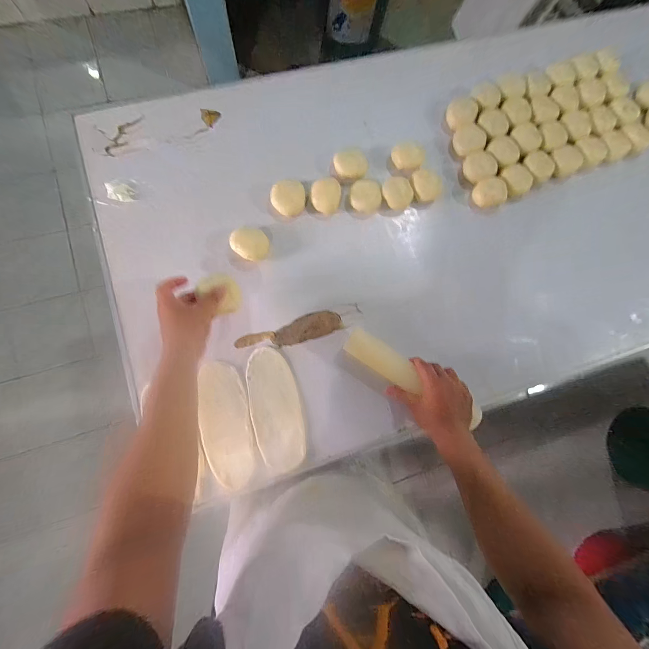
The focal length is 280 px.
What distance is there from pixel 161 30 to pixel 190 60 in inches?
6.50

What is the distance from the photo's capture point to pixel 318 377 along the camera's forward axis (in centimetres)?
52.4

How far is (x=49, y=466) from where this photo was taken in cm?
135.7

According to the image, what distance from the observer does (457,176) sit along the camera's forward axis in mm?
613

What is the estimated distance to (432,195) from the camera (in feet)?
1.923

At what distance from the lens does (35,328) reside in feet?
4.123

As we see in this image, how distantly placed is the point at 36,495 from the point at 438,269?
2009mm

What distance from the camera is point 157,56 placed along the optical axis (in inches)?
62.90

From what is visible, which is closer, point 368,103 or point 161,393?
point 161,393

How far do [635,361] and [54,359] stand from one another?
9.213 feet

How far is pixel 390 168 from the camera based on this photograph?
1.980 feet

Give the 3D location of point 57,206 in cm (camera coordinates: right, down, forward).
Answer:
(-131.2, -57.6, 138.5)

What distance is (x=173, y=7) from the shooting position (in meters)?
1.465

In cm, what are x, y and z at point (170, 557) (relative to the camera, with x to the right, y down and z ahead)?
(-16.6, 25.2, 30.3)

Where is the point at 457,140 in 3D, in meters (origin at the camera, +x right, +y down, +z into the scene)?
(0.289, -0.399, 0.618)

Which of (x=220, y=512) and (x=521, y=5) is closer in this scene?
(x=220, y=512)

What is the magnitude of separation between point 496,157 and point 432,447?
60.3 centimetres

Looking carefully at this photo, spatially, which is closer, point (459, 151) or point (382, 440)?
point (382, 440)

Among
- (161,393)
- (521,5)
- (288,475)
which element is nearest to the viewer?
(161,393)

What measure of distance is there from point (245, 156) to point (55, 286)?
129.2 centimetres

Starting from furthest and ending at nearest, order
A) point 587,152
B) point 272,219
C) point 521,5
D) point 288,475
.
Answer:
point 521,5
point 587,152
point 272,219
point 288,475

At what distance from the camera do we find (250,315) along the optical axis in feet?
1.755

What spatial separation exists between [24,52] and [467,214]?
2.314 meters
